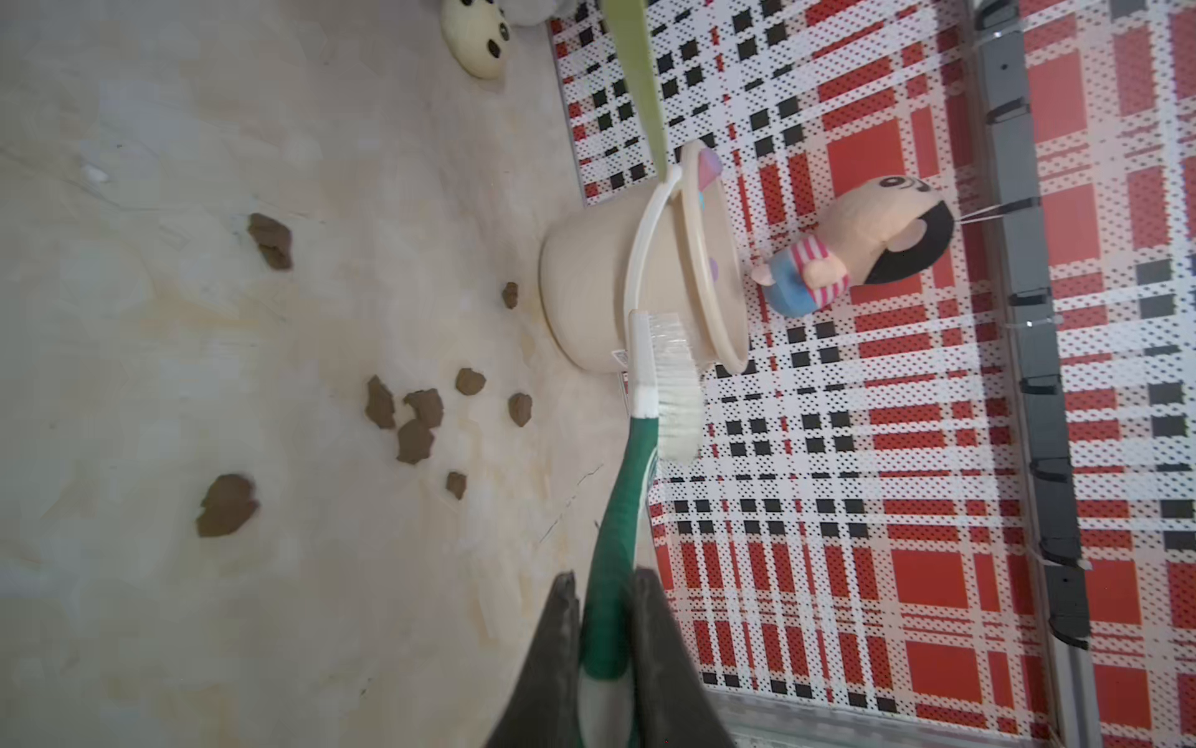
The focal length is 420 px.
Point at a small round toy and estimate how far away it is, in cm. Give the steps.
Pixel: (475, 29)
Endpoints: (445, 39), (509, 39)
Size in the image = 509 − 445 = 64 px
Actual size ≈ 5.6 cm
Depth = focal length × actual size ÷ size in the image = 420 × 5.6 ÷ 64 = 36.8 cm
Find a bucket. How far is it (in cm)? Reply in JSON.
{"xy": [691, 271], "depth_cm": 33.9}
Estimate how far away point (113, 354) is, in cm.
16.8
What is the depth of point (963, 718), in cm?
52.1
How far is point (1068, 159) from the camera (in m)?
0.40
